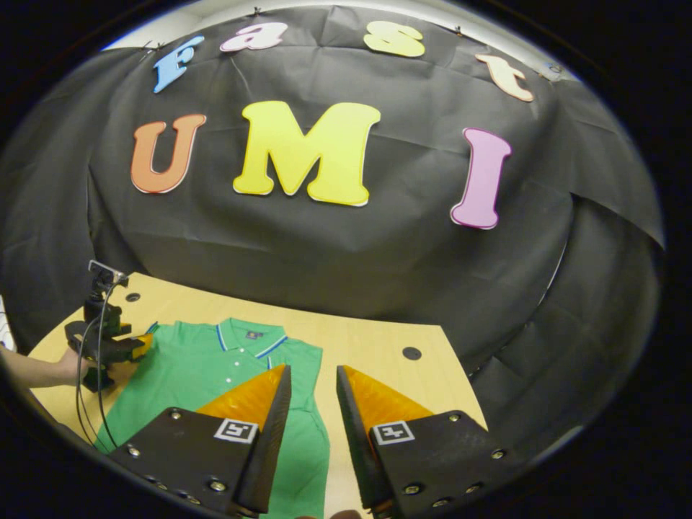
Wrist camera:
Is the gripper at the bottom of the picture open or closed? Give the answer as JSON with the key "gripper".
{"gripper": "open"}
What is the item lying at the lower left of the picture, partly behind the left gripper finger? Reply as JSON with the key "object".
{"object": "green polo shirt"}
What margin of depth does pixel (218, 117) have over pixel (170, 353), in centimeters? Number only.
9.8
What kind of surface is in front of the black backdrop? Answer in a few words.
A light wooden table
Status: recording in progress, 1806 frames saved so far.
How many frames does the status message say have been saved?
The status message says 1806 frames have been saved.
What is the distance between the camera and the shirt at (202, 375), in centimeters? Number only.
33.5
